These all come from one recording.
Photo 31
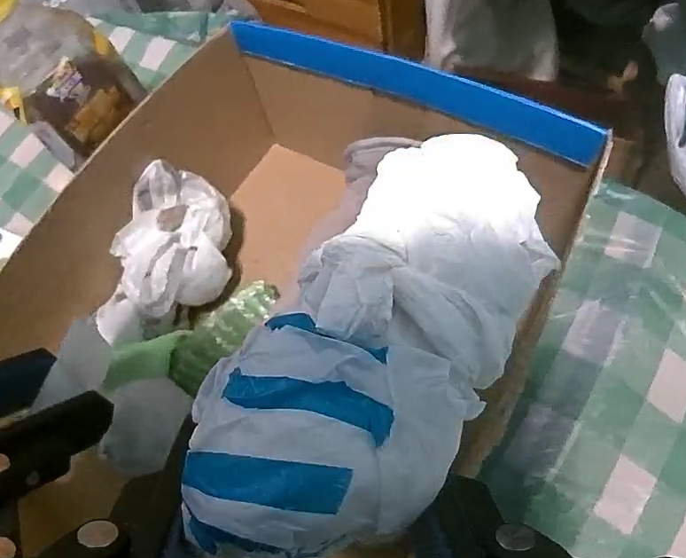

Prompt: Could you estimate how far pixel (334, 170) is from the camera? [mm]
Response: 366 millimetres

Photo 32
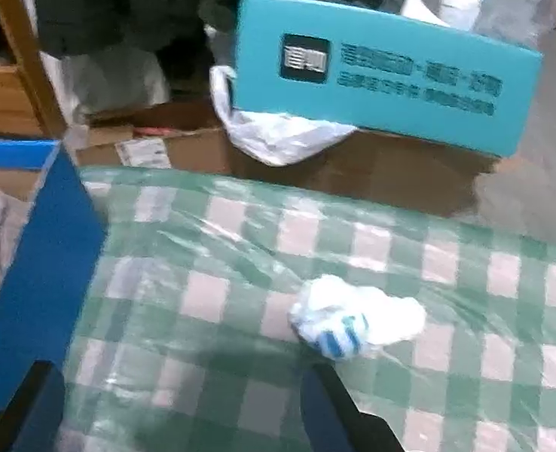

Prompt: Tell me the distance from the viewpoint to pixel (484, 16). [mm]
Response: 458 millimetres

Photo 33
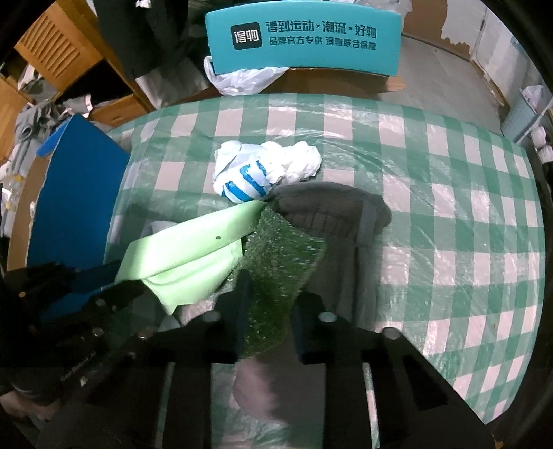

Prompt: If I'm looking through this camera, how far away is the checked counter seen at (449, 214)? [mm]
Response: 160 millimetres

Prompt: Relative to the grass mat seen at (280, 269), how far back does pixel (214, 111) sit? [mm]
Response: 112 millimetres

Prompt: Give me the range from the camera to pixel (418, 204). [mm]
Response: 170 millimetres

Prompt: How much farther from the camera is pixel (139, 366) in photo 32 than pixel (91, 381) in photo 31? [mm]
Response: 141 millimetres

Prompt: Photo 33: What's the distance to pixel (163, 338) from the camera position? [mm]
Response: 66 millimetres

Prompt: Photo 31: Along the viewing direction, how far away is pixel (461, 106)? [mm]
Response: 254 millimetres

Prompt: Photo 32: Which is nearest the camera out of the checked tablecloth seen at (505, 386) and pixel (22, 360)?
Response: pixel (22, 360)

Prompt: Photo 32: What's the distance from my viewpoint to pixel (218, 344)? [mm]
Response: 318 millimetres

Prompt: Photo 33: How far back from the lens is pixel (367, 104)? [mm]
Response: 185 millimetres

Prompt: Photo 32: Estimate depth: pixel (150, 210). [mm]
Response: 364 millimetres

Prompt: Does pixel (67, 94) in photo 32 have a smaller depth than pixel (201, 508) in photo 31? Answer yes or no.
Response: no

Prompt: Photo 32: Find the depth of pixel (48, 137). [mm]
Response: 875 millimetres

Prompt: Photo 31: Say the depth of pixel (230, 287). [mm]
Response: 336 millimetres

